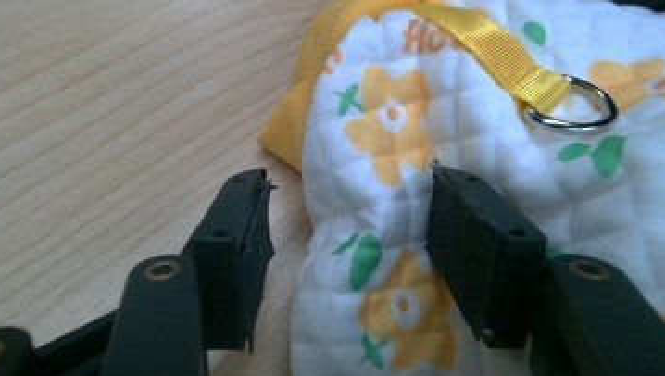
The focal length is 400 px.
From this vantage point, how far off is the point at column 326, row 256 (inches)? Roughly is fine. 3 in
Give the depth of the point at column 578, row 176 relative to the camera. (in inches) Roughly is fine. 3 in
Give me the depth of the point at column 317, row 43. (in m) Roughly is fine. 0.11 m
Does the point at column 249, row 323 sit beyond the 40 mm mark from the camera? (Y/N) Y
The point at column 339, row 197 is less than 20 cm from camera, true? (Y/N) Y
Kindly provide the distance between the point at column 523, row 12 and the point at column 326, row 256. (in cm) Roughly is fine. 8 cm
